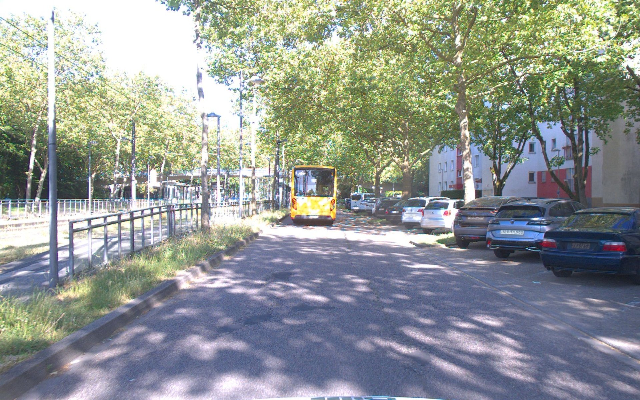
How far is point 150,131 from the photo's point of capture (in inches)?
2018

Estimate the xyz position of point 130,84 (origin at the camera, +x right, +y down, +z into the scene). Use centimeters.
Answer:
(-1421, -782, 3917)

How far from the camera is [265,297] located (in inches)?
325

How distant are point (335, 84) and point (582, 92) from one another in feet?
41.2

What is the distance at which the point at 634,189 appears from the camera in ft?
111

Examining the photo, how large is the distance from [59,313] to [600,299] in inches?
291

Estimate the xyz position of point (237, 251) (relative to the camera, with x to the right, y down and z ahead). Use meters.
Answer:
(-2.43, 1.44, 14.88)

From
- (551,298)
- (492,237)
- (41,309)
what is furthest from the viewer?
(492,237)

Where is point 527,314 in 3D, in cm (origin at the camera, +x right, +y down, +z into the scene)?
(273, 151, 726)

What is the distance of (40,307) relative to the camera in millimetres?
5875

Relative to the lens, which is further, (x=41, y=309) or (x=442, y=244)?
(x=442, y=244)

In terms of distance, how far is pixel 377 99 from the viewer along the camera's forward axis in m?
30.3

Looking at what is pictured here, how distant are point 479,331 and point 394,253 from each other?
8.83 meters

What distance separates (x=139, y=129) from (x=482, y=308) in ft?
161

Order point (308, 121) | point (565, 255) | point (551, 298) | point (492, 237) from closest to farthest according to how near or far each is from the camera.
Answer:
point (551, 298) < point (565, 255) < point (492, 237) < point (308, 121)

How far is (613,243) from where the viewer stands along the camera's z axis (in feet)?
30.2

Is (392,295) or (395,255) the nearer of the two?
(392,295)

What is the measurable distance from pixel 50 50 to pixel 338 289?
581 centimetres

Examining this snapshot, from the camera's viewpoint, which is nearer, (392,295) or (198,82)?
(392,295)

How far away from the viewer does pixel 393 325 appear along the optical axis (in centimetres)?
659

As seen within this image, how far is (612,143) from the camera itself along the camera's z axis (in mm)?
35057

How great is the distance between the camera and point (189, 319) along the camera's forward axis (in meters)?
6.70

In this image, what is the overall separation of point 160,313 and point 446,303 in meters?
4.07
